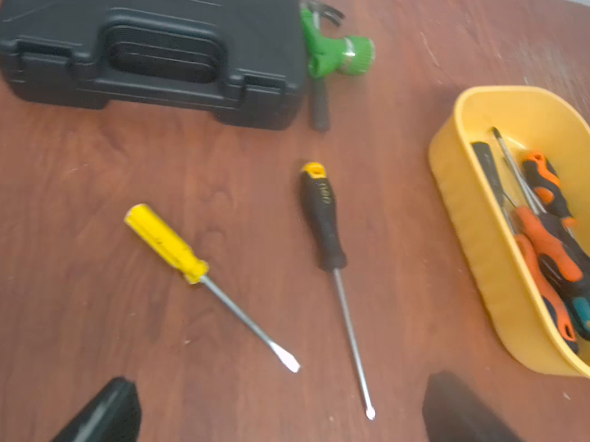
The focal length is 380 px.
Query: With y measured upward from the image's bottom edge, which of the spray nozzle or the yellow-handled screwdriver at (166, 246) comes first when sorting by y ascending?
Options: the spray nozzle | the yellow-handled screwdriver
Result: the yellow-handled screwdriver
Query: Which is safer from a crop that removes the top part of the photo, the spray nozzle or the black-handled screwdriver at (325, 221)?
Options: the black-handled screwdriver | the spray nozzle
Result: the black-handled screwdriver
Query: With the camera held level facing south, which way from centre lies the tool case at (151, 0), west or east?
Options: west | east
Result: east
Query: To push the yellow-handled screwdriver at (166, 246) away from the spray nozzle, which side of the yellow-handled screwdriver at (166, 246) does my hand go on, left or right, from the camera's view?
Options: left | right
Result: right
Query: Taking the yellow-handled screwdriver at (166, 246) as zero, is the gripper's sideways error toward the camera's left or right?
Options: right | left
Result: right
